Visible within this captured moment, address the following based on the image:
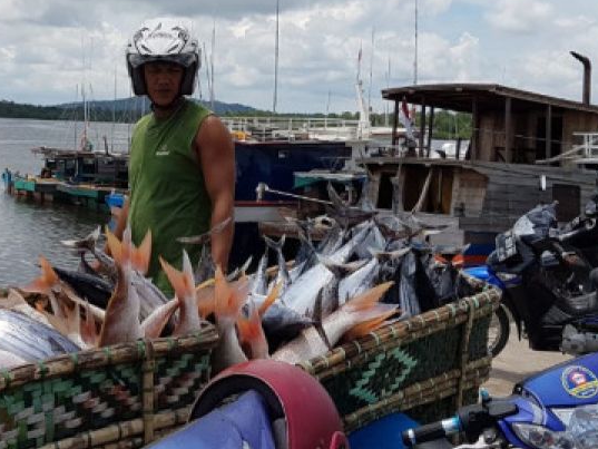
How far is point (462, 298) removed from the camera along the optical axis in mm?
2913

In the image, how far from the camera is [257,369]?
5.58ft

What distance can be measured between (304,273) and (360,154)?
23198 millimetres

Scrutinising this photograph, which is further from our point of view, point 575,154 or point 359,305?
point 575,154

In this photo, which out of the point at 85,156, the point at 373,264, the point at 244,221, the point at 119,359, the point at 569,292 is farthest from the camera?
the point at 85,156

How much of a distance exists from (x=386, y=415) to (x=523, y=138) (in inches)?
680

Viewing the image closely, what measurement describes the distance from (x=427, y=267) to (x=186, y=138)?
1001 mm

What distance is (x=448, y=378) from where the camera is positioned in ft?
8.71

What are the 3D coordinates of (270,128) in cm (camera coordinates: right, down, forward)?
(-108, -354, 3042)

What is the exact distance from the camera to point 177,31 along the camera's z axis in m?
2.98

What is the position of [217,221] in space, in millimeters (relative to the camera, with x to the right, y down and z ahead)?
(-301, -13, 3041)

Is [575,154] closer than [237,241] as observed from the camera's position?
Yes

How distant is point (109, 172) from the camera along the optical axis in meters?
39.4

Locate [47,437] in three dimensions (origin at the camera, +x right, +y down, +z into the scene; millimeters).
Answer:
(-517, 435, 1700)

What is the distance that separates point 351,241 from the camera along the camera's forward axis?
3.40m

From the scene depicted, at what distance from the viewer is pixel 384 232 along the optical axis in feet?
12.3

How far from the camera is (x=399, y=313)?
2782 millimetres

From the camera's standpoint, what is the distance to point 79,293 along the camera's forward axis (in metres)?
2.40

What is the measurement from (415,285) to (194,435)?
5.26 ft

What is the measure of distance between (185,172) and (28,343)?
1.31 meters

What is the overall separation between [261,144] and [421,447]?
72.8 ft

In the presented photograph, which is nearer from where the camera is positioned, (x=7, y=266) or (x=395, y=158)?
(x=395, y=158)

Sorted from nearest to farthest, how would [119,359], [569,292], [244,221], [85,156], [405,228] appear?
[119,359] < [405,228] < [569,292] < [244,221] < [85,156]
